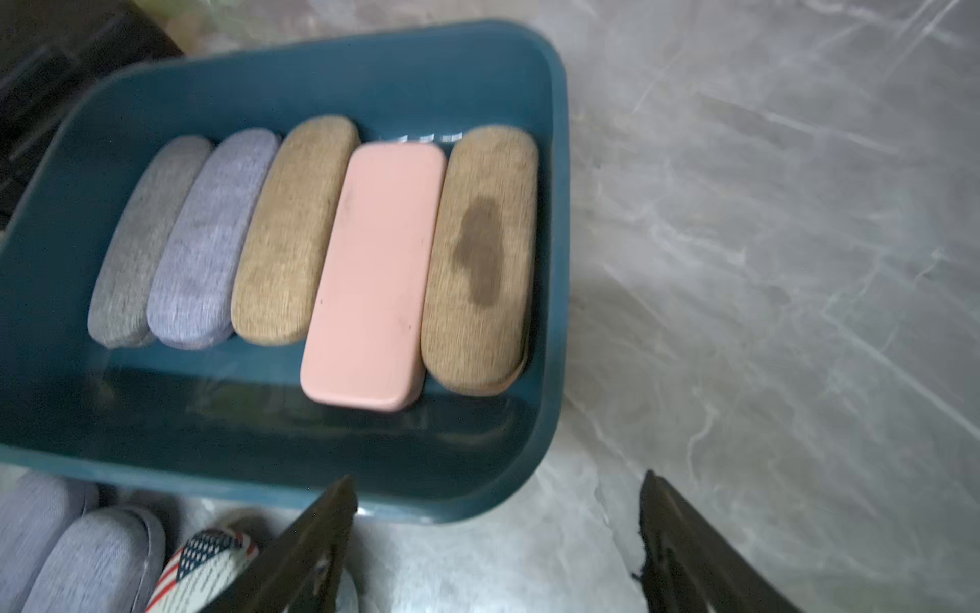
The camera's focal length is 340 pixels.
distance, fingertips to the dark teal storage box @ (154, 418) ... 28 centimetres
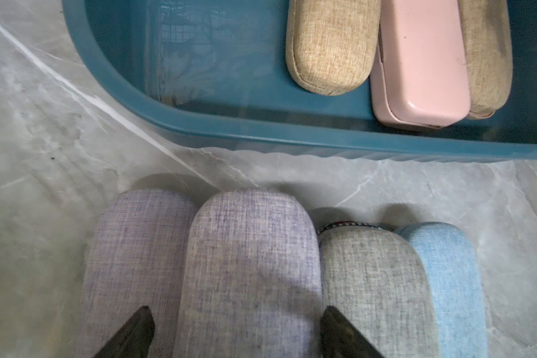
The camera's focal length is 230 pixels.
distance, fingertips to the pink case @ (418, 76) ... 20 centimetres
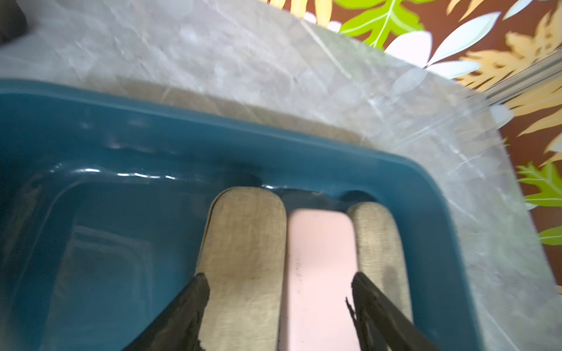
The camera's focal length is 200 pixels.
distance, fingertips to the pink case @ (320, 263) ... 8 centimetres
